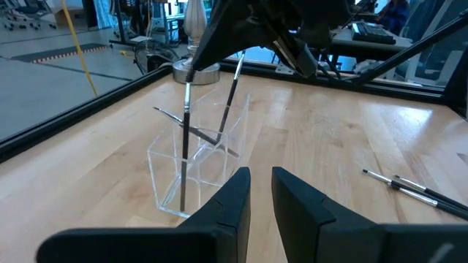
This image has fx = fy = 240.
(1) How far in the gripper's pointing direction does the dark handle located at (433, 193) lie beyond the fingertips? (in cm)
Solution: 16.4 centimetres in the pointing direction.
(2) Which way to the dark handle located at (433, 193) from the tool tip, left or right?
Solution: The answer is right.
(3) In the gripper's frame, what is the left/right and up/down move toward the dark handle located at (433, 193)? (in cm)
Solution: The gripper should go 24.5 centimetres to the right and 12.0 centimetres down.
